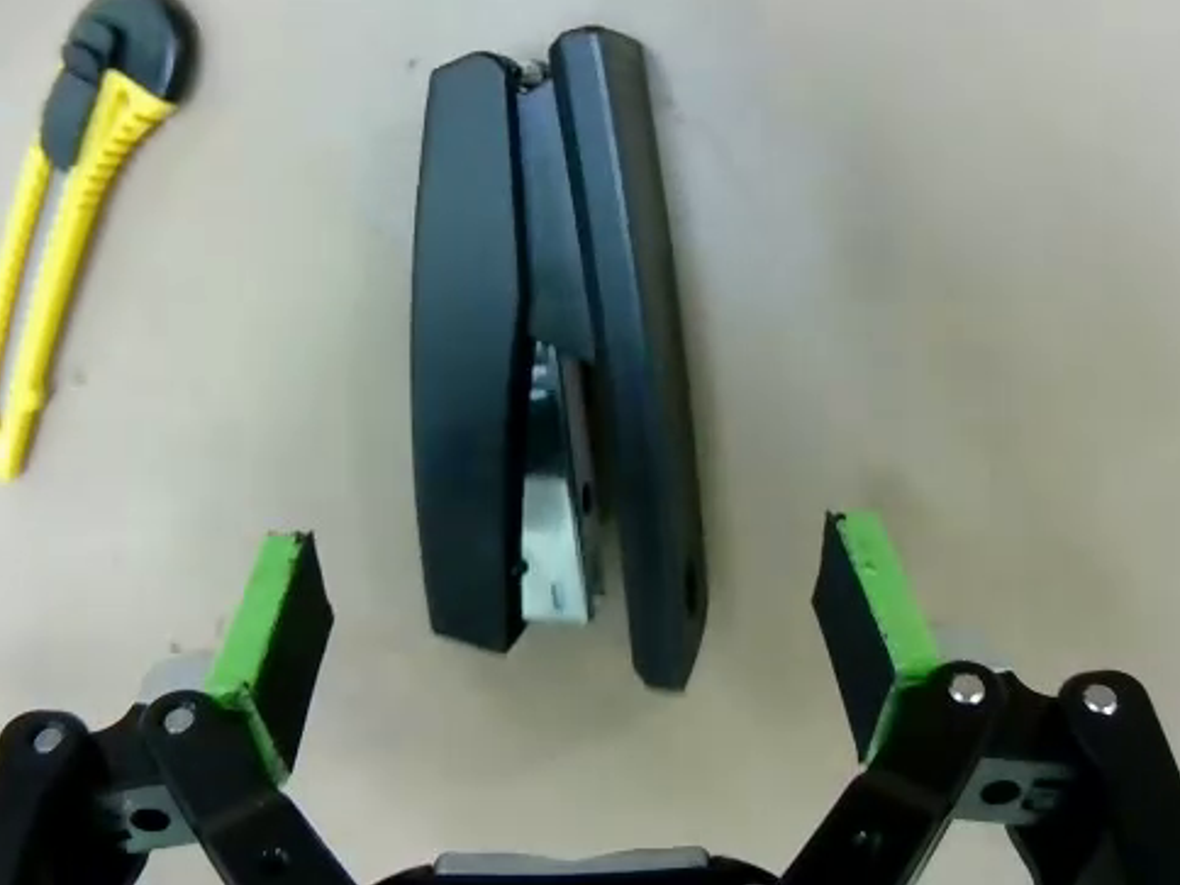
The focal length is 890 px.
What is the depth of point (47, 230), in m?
0.205
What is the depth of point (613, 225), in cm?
14.2
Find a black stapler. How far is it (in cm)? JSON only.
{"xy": [552, 393], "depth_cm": 15.7}
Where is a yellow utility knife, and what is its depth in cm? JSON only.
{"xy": [130, 47], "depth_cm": 17.9}
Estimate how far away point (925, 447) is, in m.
0.161
